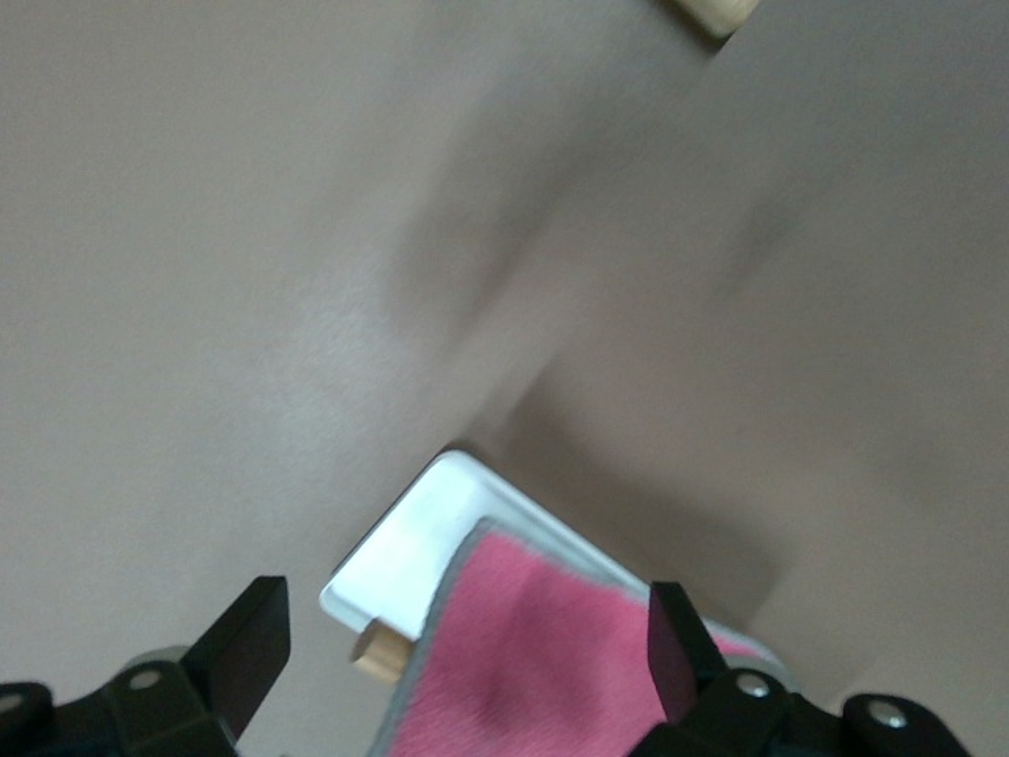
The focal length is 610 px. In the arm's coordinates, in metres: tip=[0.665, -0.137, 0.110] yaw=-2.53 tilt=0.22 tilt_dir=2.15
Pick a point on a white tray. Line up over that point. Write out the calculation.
White tray: at (415, 543)
Going straight down, the gripper lands at: (487, 447)
Offset right in the image ≈ -0.035 m
Offset up in the image ≈ -0.046 m
Image right, in the arm's axes = (cos(yaw), sin(yaw)) = (cos(-2.53), sin(-2.53)) = (-0.819, -0.574)
Image up, in the arm's axes = (-sin(yaw), cos(yaw)) = (0.574, -0.819)
Move = offset right × image right + offset up × image up = -0.035 × (-0.819, -0.574) + (-0.046) × (0.574, -0.819) = (0.002, 0.058) m
New position = tip + move = (0.665, -0.137) + (0.002, 0.058) = (0.667, -0.079) m
Distance to move = √(0.002² + 0.058²) = 0.058 m
Lined up already (within 0.02 m)? 0.058 ≥ 0.02, so no
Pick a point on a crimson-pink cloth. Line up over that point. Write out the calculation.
Crimson-pink cloth: at (543, 671)
Going straight down, the gripper lands at: (487, 447)
Offset right in the image ≈ 0.020 m
Offset up in the image ≈ -0.042 m
Image right, in the arm's axes = (cos(yaw), sin(yaw)) = (cos(-2.53), sin(-2.53)) = (-0.819, -0.574)
Image up, in the arm's axes = (-sin(yaw), cos(yaw)) = (0.574, -0.819)
Move = offset right × image right + offset up × image up = 0.020 × (-0.819, -0.574) + (-0.042) × (0.574, -0.819) = (-0.040, 0.023) m
New position = tip + move = (0.665, -0.137) + (-0.040, 0.023) = (0.625, -0.114) m
Distance to move = √((-0.040)² + 0.023²) = 0.046 m
Lined up already (within 0.02 m)? 0.046 ≥ 0.02, so no
